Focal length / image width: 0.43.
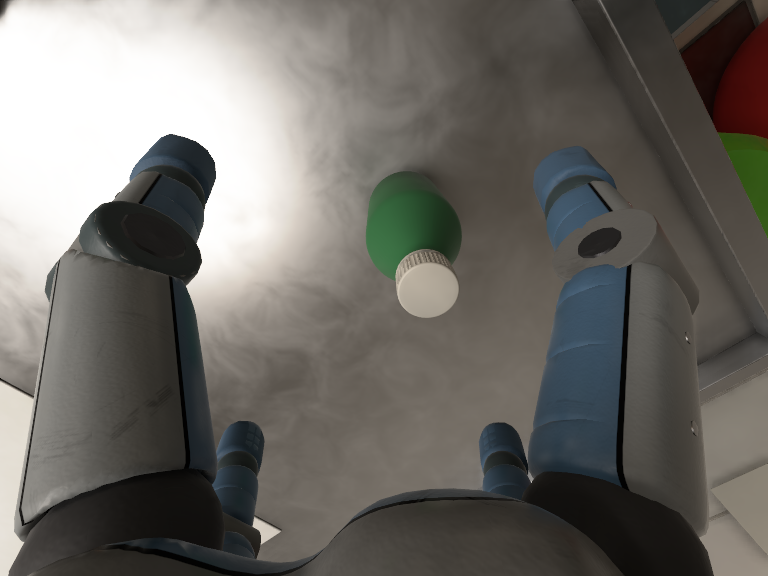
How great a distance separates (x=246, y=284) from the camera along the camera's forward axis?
14.69 inches

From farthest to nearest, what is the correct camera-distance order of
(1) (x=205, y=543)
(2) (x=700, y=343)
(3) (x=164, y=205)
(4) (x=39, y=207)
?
(2) (x=700, y=343), (4) (x=39, y=207), (3) (x=164, y=205), (1) (x=205, y=543)

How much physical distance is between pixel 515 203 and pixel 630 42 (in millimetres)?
139

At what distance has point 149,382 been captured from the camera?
2.04 inches

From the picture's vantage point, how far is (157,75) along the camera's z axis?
0.288 metres

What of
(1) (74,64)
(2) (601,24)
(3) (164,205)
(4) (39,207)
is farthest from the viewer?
(4) (39,207)

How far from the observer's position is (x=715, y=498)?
3.468ft

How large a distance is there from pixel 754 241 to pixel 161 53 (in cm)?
54.6

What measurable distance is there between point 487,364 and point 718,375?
10.33 inches

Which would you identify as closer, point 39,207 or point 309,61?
point 309,61

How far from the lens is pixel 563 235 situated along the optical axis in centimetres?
8.8

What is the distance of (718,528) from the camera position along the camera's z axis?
39.83 inches

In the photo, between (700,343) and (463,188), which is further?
(700,343)

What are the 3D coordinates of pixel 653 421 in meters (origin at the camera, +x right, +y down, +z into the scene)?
(0.036, 0.018, 0.047)

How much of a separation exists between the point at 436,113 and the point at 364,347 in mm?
255

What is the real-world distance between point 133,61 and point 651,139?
1.457ft

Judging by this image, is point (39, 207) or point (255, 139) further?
point (39, 207)

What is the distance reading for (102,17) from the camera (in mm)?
271

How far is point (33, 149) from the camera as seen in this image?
0.312 meters

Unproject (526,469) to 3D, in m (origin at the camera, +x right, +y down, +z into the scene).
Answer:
(0.067, 0.085, 0.164)

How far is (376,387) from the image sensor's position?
43.8 centimetres

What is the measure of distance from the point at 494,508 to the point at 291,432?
0.491 meters

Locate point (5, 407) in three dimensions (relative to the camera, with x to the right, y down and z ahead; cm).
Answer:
(-47.4, 15.0, 43.9)
